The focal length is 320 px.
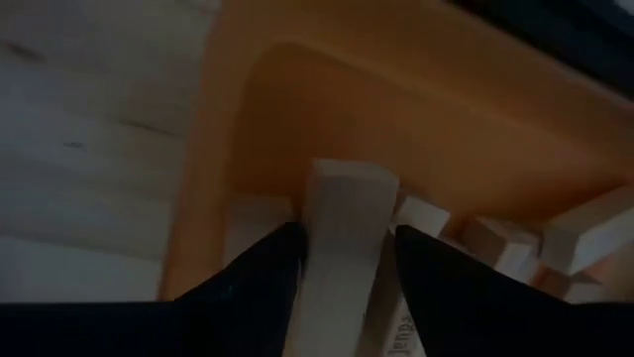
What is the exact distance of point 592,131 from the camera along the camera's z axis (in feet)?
0.509

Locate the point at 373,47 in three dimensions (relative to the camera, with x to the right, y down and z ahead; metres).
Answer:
(0.020, -0.049, 0.119)

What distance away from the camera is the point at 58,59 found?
0.100 meters

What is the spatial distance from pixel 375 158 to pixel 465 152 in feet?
0.139

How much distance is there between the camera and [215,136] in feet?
0.391

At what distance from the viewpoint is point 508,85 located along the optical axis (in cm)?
13.6

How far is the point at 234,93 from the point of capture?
0.115 meters

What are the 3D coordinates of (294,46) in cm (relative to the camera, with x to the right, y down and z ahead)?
(-0.9, -4.7, 11.3)

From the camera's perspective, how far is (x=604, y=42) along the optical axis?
0.458 ft

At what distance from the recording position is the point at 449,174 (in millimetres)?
147

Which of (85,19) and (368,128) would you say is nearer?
(85,19)

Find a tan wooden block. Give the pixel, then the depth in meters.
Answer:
(343, 223), 0.100 meters

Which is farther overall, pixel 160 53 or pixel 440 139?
pixel 440 139

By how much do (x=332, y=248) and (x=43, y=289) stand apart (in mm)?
119

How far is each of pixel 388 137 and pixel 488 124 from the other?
1.84 inches

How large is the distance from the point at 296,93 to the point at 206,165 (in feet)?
0.143

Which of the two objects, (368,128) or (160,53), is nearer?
(160,53)

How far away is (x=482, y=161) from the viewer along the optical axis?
148 mm
